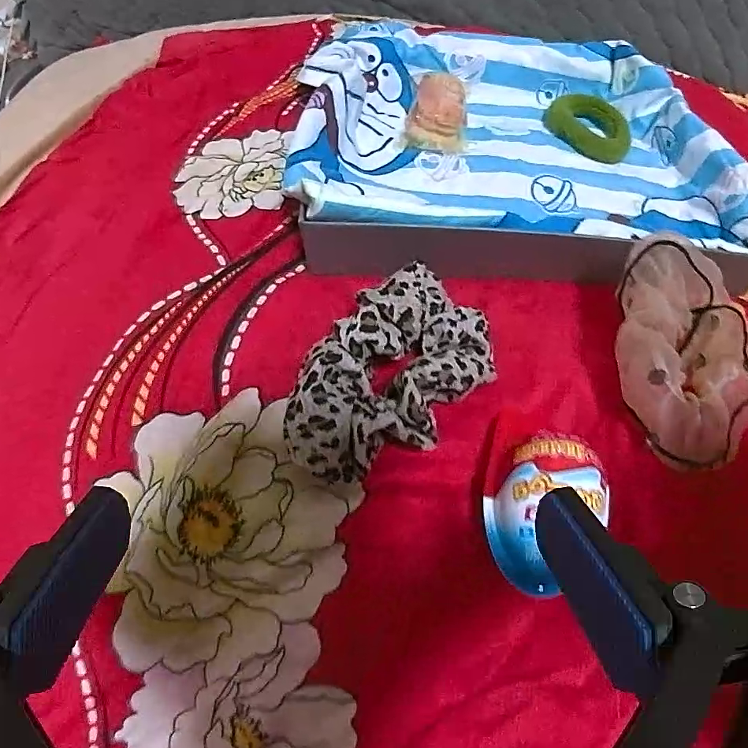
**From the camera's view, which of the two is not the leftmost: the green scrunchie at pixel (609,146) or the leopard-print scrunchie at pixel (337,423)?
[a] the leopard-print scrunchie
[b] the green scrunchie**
b

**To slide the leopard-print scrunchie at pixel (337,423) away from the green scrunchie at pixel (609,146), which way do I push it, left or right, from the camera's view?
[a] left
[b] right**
a

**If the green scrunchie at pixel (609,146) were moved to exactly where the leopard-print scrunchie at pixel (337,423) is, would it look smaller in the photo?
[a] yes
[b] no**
b

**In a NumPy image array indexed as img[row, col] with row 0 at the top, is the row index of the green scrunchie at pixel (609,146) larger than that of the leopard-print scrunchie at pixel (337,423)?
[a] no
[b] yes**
a

